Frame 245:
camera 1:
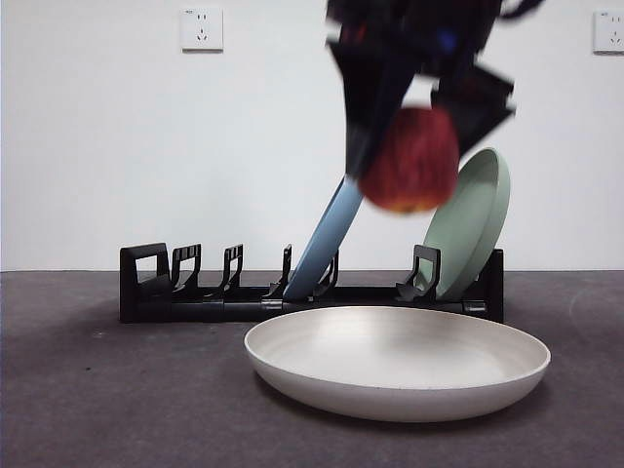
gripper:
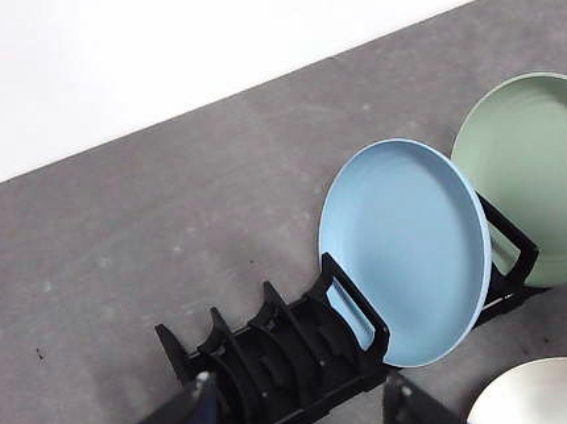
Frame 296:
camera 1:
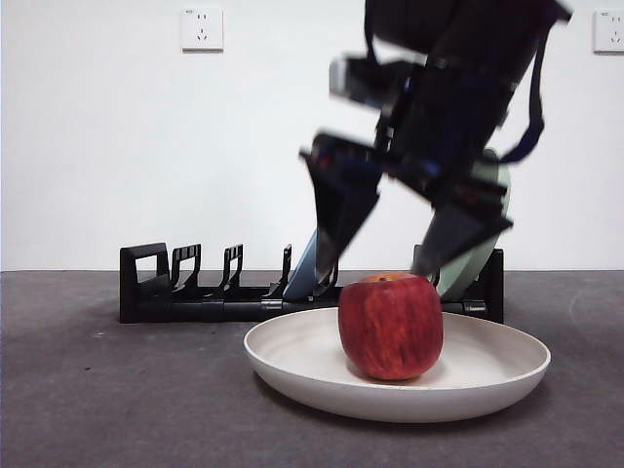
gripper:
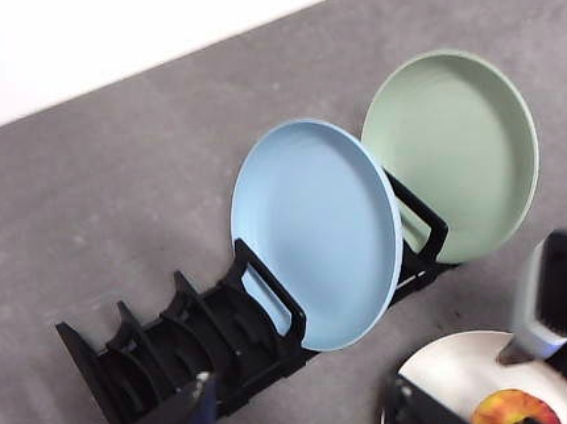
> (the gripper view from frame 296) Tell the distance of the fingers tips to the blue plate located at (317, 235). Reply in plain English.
Something like 16.3in.
